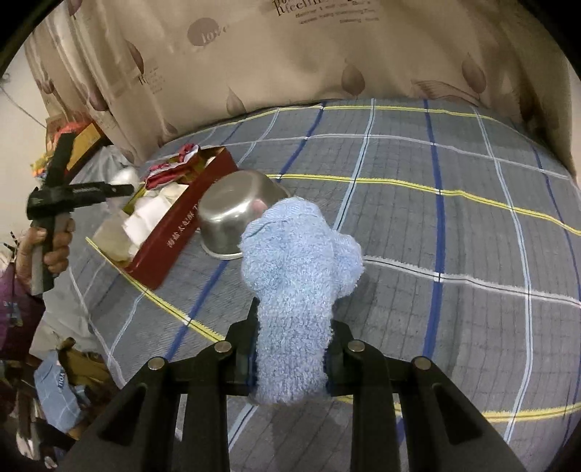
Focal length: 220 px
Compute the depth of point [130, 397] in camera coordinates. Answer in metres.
0.04 m or so.

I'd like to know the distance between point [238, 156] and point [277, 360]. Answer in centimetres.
Estimated: 38 cm.

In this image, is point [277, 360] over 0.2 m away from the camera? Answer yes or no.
No

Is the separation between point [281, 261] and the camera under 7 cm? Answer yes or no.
No

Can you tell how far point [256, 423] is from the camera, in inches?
I'd say 5 in.

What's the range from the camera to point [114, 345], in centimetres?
20 cm.

